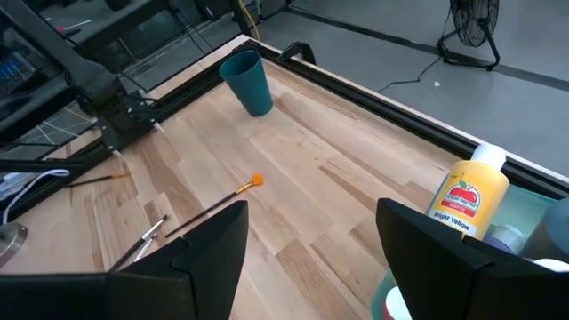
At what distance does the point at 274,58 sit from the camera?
0.70 meters

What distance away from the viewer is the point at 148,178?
1.843 ft

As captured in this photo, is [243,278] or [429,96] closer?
[243,278]

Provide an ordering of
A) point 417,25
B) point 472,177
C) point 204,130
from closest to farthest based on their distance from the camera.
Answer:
point 472,177 < point 204,130 < point 417,25

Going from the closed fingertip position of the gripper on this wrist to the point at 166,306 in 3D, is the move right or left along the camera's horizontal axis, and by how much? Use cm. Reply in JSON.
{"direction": "left", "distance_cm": 3.2}

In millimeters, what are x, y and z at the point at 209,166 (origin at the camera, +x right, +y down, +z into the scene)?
(-149, 13, 531)

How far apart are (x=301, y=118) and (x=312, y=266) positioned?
278mm

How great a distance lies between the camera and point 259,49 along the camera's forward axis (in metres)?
0.74

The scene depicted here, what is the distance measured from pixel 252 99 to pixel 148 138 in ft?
0.92

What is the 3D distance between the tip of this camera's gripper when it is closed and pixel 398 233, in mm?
31

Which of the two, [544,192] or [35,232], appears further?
[35,232]

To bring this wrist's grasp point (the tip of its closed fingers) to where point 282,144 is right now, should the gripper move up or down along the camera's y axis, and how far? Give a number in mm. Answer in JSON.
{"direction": "up", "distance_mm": 45}

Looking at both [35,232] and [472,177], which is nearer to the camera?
[472,177]

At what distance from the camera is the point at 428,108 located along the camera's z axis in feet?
5.25

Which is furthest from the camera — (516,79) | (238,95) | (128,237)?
(516,79)

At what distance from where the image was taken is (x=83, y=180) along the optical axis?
0.62 metres

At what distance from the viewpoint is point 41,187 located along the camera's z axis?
61.8 centimetres

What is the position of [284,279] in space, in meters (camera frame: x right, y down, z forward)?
(-0.008, 0.148, 0.354)

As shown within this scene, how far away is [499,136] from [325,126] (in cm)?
125.7

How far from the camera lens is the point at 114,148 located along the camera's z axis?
0.63 meters

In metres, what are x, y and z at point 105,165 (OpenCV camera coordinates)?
(-0.410, 0.014, 0.634)

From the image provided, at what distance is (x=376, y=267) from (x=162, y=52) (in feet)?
11.81

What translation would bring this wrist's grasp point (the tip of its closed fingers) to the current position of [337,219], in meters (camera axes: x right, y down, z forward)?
(0.053, 0.061, 0.277)

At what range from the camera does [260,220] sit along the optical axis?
0.42 metres

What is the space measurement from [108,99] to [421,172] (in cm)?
61.2

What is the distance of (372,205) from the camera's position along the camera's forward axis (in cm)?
38.3

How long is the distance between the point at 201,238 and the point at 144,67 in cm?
363.3
